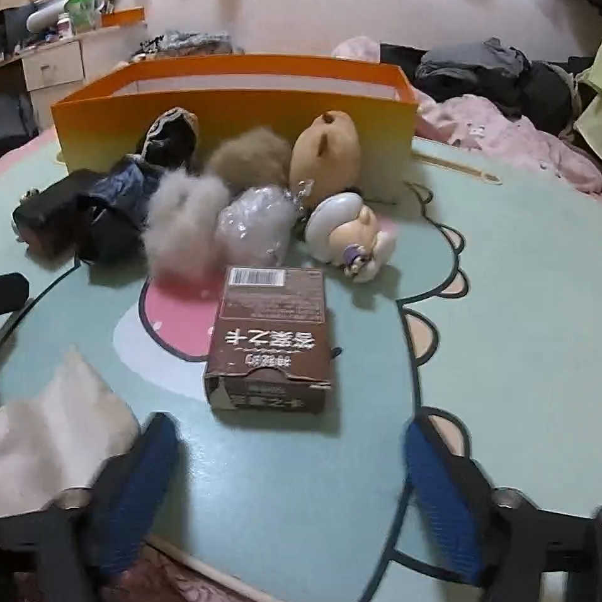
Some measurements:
<question>Would someone who claims the fluffy white toy at (183, 225) lies right of the image centre be mistaken?
A: yes
B: no</question>
<answer>A</answer>
<question>Which arrow key, right or left, moves a cursor on this image from the plush bear at (325, 151) toward the fluffy white toy at (183, 225)?
A: right
B: left</question>
<answer>B</answer>
<question>If the camera pans right, will the white cloth at (39, 453) drift toward the middle of the frame?
A: no
B: yes</question>
<answer>A</answer>
